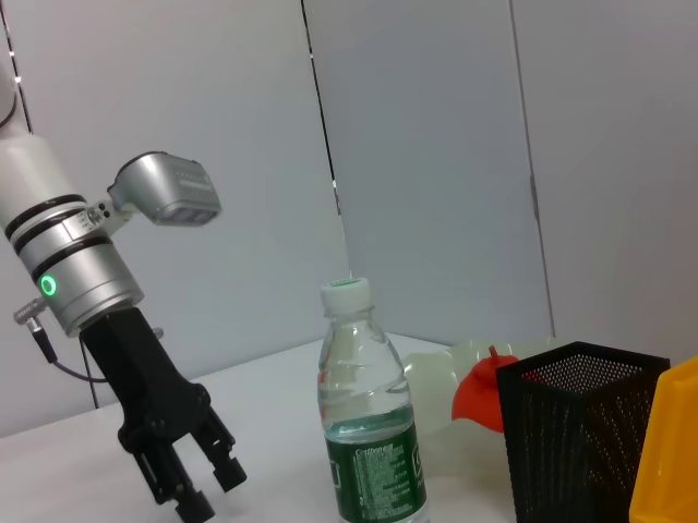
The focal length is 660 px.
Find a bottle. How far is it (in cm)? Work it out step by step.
Location: (365, 436)
Edge pixels: (320, 412), (410, 397)
Size in the image = √((410 - 320)² + (412 - 397)²) = 91 px
Actual size ≈ 5.8 cm
Distance = focal length · actual size / size in the image = 660 · 5.8 / 91 = 42.1 cm
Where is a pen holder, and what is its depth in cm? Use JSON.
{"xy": [579, 436], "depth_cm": 35.8}
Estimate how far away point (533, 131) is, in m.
0.667
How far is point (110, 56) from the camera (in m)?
0.866
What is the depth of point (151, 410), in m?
0.446
